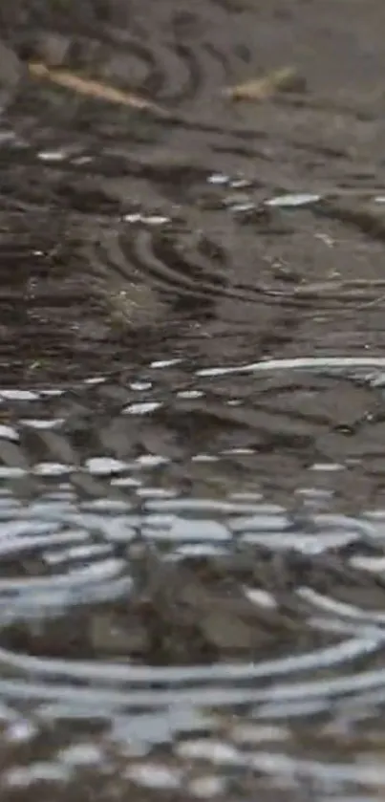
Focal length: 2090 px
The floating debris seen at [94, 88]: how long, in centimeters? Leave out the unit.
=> 5.5
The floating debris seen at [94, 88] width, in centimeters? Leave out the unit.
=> 0.6
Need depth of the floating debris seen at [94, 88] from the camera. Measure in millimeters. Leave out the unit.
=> 782
